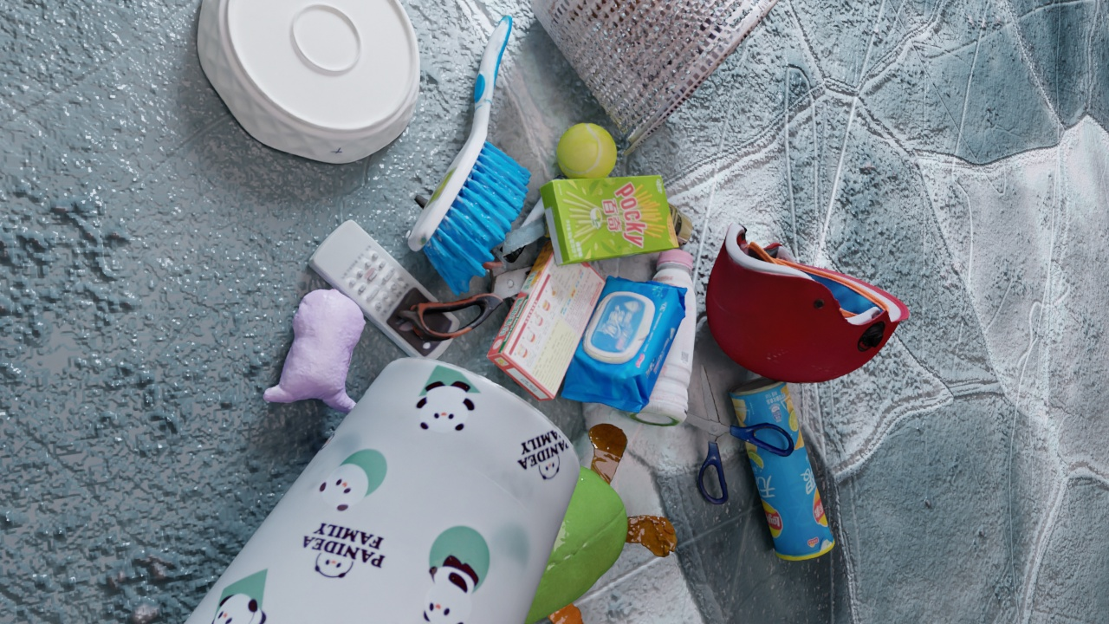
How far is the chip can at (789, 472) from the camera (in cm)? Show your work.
Opposite edges: (756, 380), (808, 559)
Physical size parallel to the image plane ~ 22.4 cm
Size in pixels = sqrt((808 - 756)**2 + (559 - 380)**2) = 186 px
Focal length ~ 800 px
Distance = focal length * physical size / size in pixels = 800 * 22.4 / 186 = 96.3 cm
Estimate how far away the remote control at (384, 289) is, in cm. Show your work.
Opposite edges: (324, 239), (444, 351)
Physical size parallel to the image plane ~ 15.3 cm
Size in pixels = sqrt((444 - 324)**2 + (351 - 239)**2) = 164 px
Distance = focal length * physical size / size in pixels = 800 * 15.3 / 164 = 74.6 cm
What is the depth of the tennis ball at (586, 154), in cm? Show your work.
Opposite edges: (556, 150), (617, 150)
Physical size parallel to the image plane ~ 6.6 cm
Size in pixels = 617 - 556 = 61 px
Distance = focal length * physical size / size in pixels = 800 * 6.6 / 61 = 86.6 cm
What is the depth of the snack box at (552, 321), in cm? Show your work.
Opposite edges: (588, 263), (523, 388)
Physical size parallel to the image plane ~ 14.2 cm
Size in pixels = sqrt((588 - 523)**2 + (388 - 263)**2) = 141 px
Distance = focal length * physical size / size in pixels = 800 * 14.2 / 141 = 80.6 cm
